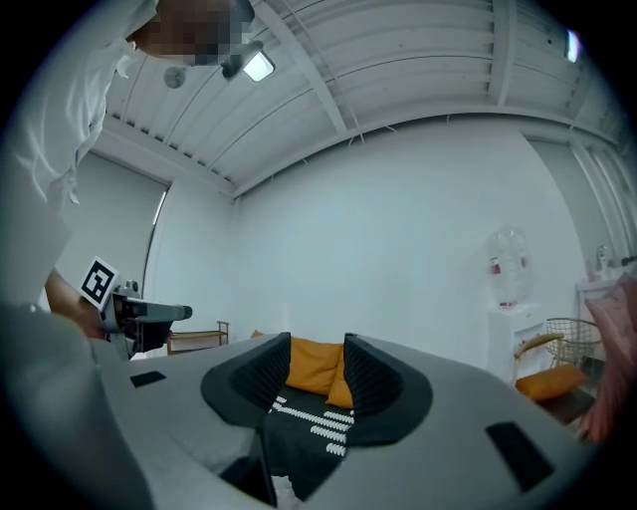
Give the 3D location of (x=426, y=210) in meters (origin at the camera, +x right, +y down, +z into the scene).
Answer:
(0.872, -0.384, 1.019)

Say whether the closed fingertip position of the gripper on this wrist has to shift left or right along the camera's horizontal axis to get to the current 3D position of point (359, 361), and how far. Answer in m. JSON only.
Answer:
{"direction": "right", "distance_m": 0.034}

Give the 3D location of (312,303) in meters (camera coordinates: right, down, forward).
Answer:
(-0.051, 0.402, 1.311)

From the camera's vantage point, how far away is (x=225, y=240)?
208.6 cm

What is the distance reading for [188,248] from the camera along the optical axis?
5.164ft

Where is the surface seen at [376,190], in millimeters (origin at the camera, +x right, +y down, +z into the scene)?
(542, -624, 1259)

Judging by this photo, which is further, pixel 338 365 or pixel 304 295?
pixel 304 295

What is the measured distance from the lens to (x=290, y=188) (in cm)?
181.5

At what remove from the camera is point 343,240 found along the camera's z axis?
1.306 meters

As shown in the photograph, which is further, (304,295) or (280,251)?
(280,251)

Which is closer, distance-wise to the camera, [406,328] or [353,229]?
[406,328]

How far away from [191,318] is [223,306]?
47.9cm

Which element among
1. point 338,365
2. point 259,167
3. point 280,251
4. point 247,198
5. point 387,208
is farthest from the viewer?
point 247,198

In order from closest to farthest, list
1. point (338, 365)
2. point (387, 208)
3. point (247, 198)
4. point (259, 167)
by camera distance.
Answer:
point (338, 365), point (387, 208), point (259, 167), point (247, 198)

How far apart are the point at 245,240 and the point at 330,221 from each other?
4.270ft

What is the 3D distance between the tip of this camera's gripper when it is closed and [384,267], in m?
1.117

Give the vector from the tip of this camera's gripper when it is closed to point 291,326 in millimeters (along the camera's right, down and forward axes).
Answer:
(-249, 598, 1252)

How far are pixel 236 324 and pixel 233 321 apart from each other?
0.076 m

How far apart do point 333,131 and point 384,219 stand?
51.93 inches

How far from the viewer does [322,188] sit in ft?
5.111

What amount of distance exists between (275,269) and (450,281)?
159.4 centimetres

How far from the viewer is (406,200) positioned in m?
1.112

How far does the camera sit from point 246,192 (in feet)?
7.715

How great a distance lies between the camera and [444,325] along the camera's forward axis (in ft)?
2.624

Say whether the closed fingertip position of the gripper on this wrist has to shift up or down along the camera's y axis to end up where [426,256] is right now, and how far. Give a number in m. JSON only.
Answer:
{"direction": "up", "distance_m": 0.068}

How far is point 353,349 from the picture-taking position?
0.307 ft

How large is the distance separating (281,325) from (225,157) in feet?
7.632
